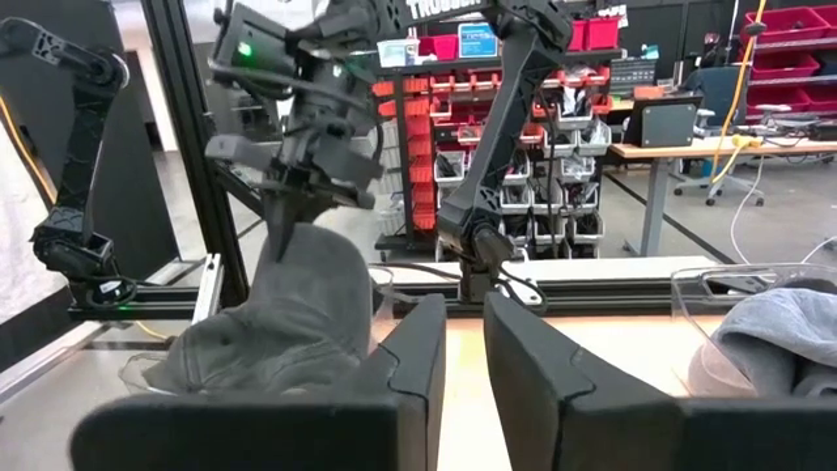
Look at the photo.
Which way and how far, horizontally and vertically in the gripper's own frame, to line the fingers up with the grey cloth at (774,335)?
Right by 21.9 cm, down by 9.7 cm
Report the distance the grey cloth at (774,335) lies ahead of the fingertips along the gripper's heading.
About 13.1 cm
